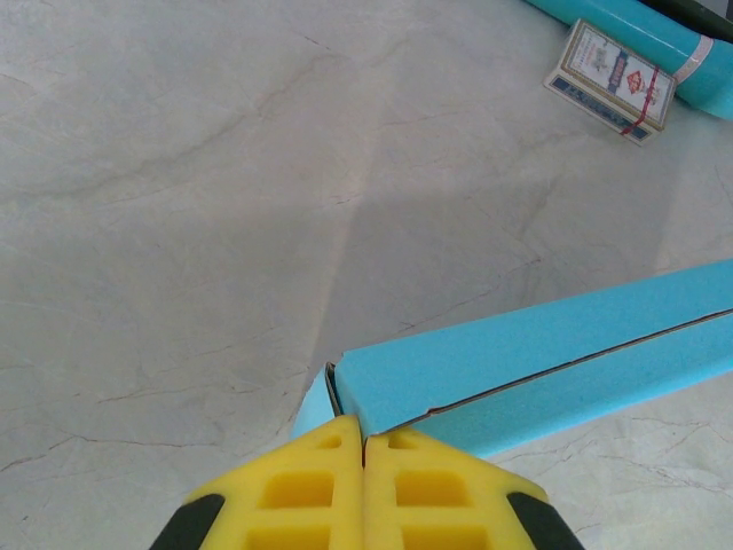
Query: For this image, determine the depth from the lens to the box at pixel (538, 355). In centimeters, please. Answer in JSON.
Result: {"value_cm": 11.4}
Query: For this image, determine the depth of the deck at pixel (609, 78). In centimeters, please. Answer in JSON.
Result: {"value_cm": 31.9}
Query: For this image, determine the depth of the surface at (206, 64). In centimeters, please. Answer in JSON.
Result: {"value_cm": 26.5}
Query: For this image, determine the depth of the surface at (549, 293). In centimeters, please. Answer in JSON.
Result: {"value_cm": 27.3}
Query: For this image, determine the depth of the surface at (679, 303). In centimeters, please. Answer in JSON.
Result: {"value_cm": 13.4}
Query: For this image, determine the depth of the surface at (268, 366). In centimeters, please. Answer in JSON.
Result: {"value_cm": 22.2}
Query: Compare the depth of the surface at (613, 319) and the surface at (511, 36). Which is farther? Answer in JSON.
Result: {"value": "surface at (511, 36)"}
